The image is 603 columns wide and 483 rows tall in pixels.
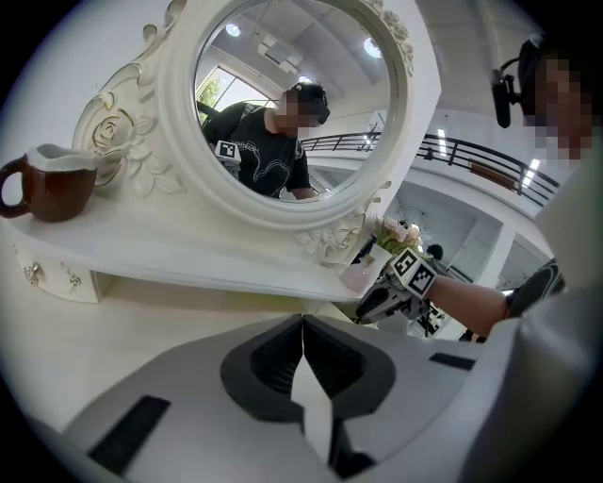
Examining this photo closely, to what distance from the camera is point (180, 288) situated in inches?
7.40

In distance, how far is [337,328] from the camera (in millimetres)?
79

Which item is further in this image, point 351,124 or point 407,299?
point 351,124

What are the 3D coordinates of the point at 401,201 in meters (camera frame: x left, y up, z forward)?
(-2.418, 0.993, 2.922)

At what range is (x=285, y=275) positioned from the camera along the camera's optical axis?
0.245 m

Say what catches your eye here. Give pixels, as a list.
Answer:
- oval mirror [293, 105]
- brown-and-white cup [52, 180]

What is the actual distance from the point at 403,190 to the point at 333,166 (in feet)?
6.457

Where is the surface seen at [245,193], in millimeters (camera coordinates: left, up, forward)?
(87, 78, 210)

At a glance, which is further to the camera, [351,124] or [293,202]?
[351,124]

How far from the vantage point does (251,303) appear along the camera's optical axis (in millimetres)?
260

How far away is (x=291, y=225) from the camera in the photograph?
0.278m

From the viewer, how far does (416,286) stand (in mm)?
233

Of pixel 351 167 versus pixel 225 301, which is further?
pixel 351 167

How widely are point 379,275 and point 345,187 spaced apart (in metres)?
0.323

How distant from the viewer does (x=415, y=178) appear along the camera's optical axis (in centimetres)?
189.7

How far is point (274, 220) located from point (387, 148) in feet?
1.199

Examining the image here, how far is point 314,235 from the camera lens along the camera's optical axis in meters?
0.341

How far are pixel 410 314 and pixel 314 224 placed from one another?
0.300 metres
